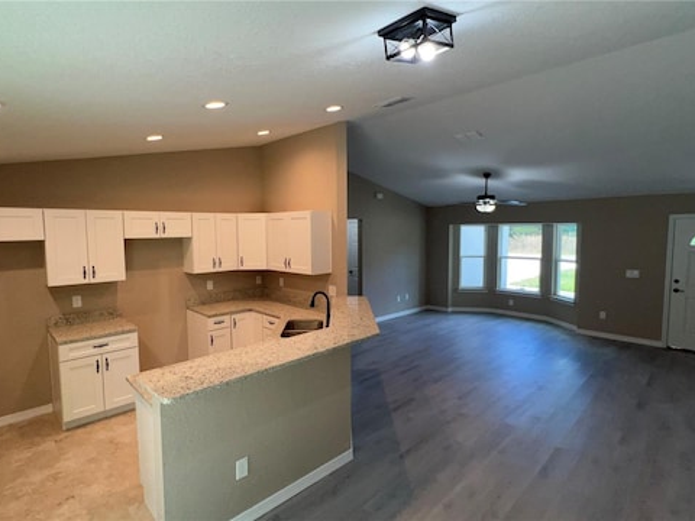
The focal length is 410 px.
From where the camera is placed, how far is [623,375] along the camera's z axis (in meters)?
5.37

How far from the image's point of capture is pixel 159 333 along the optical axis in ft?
15.9

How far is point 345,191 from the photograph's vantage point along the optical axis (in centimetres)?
451

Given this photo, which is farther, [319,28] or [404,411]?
[404,411]

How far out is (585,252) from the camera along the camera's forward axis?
7.40 m

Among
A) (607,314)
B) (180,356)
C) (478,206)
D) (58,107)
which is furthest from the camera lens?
(607,314)

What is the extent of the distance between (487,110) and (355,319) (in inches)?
96.9

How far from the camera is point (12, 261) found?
3.80 meters

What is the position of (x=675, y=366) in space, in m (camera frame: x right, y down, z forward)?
(4.48, 1.46, 5.73)

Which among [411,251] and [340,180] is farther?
[411,251]

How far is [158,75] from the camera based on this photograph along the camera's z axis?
1.88 metres

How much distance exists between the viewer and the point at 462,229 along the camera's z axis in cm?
947

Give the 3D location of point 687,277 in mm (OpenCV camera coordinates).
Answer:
(5168, 254, 6392)

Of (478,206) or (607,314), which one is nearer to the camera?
(478,206)

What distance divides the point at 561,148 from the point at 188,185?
4.45 metres

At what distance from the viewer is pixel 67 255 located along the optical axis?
3.83 meters

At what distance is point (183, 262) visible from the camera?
16.4 feet

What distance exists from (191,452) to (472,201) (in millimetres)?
7600

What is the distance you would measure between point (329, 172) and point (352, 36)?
2.61 m

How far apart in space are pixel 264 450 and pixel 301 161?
325cm

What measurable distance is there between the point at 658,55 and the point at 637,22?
90cm

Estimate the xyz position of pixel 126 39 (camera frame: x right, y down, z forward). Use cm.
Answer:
(-78, -78, 142)

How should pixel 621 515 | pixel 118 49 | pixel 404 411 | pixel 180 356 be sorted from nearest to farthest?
1. pixel 118 49
2. pixel 621 515
3. pixel 404 411
4. pixel 180 356
